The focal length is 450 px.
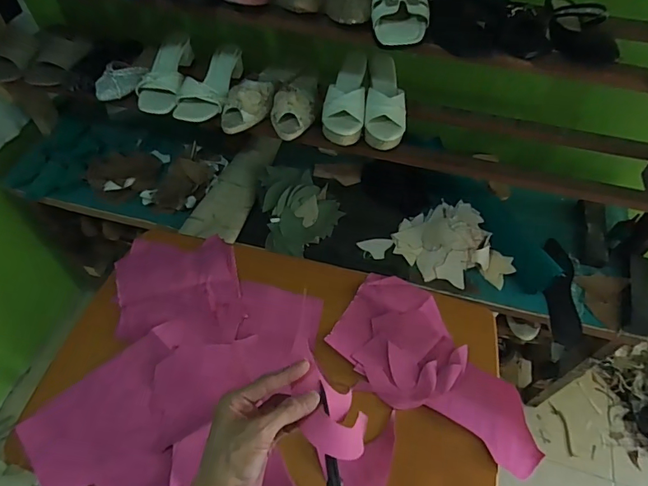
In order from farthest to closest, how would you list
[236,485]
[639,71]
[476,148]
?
1. [476,148]
2. [639,71]
3. [236,485]

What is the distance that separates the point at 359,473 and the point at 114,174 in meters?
0.89

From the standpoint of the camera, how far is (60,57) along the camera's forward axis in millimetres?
1015

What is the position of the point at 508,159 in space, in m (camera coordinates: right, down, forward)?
(0.502, -0.225, 1.209)

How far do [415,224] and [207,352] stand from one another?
56.5 centimetres

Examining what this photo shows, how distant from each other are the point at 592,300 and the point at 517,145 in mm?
439

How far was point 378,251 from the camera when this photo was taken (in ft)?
3.37

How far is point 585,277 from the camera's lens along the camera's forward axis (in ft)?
3.35

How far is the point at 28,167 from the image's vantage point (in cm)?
121.3

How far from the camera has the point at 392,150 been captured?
0.89 m

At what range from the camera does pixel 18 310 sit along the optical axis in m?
1.37

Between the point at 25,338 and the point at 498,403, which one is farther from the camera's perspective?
the point at 25,338

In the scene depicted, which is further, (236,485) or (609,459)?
(609,459)

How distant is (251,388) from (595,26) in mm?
796

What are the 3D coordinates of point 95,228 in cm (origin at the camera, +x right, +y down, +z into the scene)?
(-66.9, -4.2, 131.3)

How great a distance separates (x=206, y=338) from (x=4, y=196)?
32.29 inches

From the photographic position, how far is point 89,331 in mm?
786

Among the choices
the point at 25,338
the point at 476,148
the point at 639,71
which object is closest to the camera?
the point at 639,71

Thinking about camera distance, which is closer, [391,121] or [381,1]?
[381,1]

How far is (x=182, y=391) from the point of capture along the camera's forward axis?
733 millimetres

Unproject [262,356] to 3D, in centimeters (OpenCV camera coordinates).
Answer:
(-10.6, 19.8, 78.2)

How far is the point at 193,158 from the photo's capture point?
3.739 ft

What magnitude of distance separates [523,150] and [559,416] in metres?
0.85
